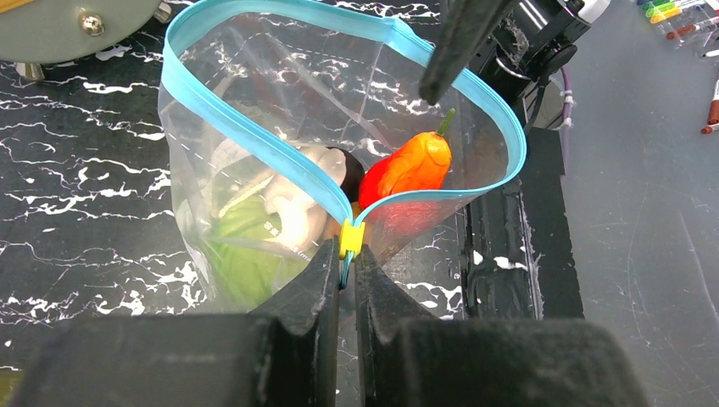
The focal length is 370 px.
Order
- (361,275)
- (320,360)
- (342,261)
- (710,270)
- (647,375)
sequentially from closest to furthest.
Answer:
(320,360), (361,275), (342,261), (647,375), (710,270)

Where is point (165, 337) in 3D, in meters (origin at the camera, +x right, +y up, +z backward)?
(-0.017, -0.012, -0.033)

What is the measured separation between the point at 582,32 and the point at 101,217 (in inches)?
19.73

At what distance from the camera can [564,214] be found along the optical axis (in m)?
0.423

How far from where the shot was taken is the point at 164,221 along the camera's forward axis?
1.189ft

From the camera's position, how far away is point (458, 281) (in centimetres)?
38.0

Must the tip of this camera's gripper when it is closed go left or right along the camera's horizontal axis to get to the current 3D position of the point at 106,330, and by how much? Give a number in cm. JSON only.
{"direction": "left", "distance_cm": 2.1}

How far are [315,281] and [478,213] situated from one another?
1.129 feet

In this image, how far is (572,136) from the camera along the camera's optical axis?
0.468 meters

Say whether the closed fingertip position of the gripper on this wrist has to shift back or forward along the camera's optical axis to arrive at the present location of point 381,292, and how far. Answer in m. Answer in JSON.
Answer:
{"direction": "back", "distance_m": 0.055}

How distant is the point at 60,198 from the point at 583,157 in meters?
0.591

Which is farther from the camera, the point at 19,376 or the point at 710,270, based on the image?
the point at 710,270

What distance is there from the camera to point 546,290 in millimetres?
386

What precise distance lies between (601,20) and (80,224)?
74.3cm

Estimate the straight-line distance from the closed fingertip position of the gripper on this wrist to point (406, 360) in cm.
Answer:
11.6

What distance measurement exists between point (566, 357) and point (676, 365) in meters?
0.496

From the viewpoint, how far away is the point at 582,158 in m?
0.458

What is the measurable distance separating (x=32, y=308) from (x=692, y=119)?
2.659ft

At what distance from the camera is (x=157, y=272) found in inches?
13.59

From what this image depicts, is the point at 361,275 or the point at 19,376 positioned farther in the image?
the point at 19,376

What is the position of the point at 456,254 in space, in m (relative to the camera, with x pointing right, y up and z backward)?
(0.110, -0.051, -0.390)

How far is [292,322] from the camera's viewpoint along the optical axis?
0.074 m

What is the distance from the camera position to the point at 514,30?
364mm

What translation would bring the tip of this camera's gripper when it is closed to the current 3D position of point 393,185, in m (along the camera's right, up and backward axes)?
(0.028, 0.033, -0.084)

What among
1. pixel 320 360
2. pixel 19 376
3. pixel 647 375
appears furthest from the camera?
pixel 647 375

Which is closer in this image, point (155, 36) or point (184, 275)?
point (184, 275)

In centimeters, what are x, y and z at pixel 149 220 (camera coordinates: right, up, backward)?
(-20.2, -1.3, -36.2)
